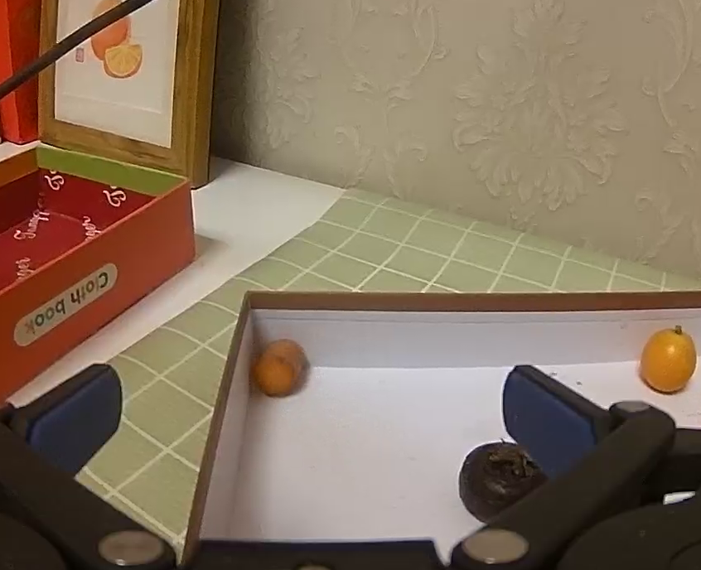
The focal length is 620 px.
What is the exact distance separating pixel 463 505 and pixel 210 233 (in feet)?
0.950

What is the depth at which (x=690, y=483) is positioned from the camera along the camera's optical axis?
88 millimetres

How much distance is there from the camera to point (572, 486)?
0.250ft

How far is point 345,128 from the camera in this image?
0.530 m

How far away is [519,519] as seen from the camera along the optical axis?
0.229ft

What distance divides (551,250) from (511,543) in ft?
1.286

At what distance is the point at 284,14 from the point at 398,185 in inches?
7.23

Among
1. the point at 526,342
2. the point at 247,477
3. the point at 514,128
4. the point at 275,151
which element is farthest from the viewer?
the point at 275,151

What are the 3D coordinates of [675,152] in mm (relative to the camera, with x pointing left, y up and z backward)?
(-240, 91, -402)

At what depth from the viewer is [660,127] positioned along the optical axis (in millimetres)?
399

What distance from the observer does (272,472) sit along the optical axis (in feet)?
0.866

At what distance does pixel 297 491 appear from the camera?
10.04 inches

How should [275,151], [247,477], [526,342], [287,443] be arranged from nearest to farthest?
[247,477] → [287,443] → [526,342] → [275,151]

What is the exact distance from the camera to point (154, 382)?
12.15 inches

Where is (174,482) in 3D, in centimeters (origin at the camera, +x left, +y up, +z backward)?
(7.5, -8.7, -25.2)

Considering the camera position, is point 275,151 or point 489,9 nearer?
point 489,9

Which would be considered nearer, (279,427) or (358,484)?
(358,484)

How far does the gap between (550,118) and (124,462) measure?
0.373m

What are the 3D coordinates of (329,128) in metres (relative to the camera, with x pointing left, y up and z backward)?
(0.018, 0.139, -0.537)

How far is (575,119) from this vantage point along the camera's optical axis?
16.94 inches

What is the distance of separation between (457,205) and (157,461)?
0.338m

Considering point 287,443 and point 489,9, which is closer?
point 287,443

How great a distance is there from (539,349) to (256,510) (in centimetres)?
17.1
